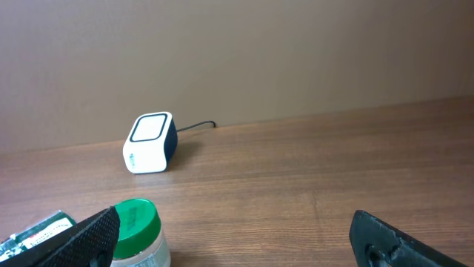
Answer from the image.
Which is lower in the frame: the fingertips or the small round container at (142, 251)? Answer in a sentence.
The small round container at (142, 251) is lower in the frame.
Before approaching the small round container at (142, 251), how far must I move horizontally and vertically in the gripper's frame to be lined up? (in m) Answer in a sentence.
Aligning the claw with the small round container at (142, 251) in the end effector's frame takes 0.092 m to the left and 0.134 m down.
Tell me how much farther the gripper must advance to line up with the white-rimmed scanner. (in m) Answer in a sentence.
That'd be 0.350 m.
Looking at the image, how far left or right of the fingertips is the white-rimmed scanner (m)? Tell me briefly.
Roughly 0.169 m to the left for the white-rimmed scanner.
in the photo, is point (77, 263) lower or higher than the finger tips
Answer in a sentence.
Point (77, 263) is lower in the photo.
